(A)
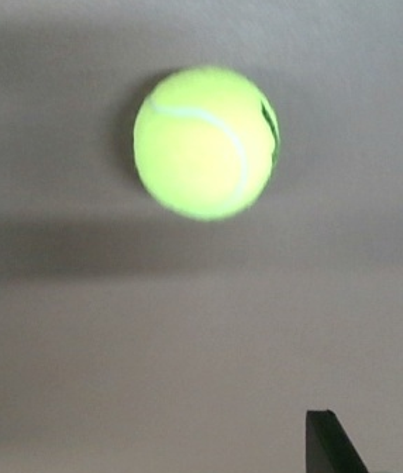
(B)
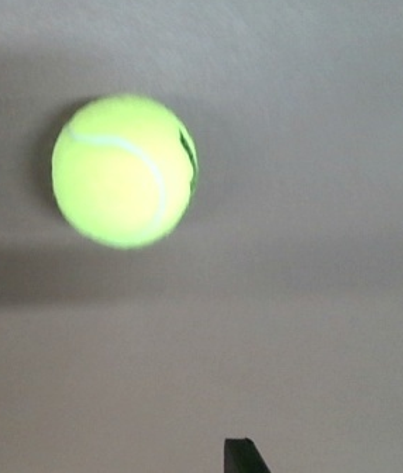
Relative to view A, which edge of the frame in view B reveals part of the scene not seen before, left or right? Right
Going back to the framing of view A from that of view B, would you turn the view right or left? Left
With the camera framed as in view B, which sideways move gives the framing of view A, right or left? Left
